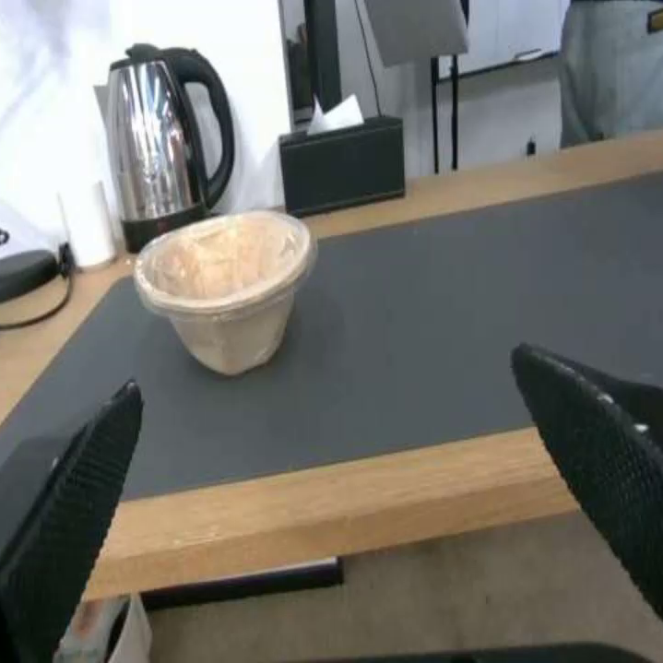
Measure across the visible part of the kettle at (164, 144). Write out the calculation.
Physical size ≈ 19.9 cm
Opposite edges: (109, 152), (233, 134)
Size in pixels = √((233 - 109)² + (152 - 134)²) = 125 px
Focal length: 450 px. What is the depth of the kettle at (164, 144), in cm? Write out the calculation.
Depth = focal length × physical size / size in pixels = 450 × 19.9 / 125 = 71.6 cm
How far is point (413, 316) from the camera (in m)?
0.38
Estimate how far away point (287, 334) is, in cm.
40.1
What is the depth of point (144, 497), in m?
0.26
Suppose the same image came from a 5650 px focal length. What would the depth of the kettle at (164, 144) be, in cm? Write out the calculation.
Depth = focal length × physical size / size in pixels = 5650 × 19.9 / 125 = 899.5 cm
